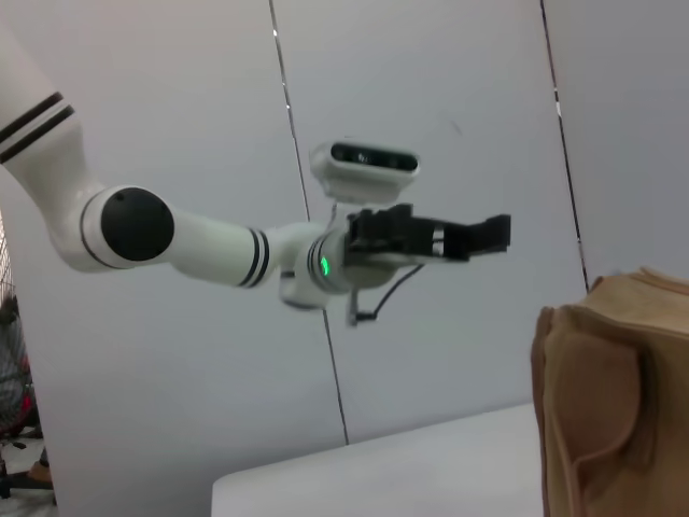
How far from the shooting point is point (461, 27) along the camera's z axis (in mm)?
957

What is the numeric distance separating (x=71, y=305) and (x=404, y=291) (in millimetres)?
450

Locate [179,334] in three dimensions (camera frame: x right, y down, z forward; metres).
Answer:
(-0.234, 0.101, 0.887)

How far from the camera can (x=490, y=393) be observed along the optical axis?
0.950m

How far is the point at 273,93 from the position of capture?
0.912m

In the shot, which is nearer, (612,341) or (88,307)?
(612,341)

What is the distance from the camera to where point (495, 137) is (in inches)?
37.87

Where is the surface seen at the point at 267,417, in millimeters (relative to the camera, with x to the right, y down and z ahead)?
(-116, 217, 903)

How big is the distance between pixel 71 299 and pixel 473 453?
55.1 centimetres

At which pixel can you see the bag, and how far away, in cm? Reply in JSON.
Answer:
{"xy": [614, 399], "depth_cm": 32.9}

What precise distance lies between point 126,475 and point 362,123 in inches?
22.73

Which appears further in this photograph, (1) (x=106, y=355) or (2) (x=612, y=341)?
(1) (x=106, y=355)

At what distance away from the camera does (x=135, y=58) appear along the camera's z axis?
0.884 meters

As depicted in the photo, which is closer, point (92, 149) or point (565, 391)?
point (565, 391)

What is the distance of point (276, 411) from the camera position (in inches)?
35.64

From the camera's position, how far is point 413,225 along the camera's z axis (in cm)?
50.4

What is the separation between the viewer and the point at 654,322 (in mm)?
318

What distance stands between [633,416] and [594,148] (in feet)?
2.266
